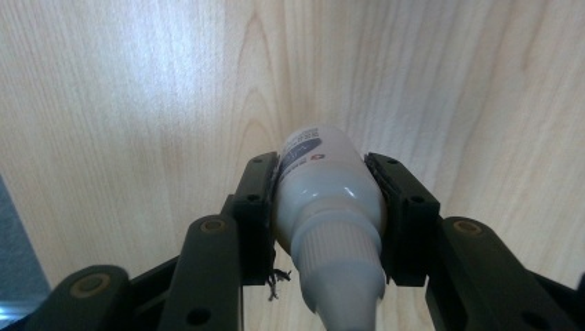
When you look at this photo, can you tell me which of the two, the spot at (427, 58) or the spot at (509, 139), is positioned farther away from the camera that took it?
the spot at (509, 139)
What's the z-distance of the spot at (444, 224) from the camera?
7.1 cm
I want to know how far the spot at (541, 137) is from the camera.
16.0 cm
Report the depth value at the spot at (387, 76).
14.0 cm
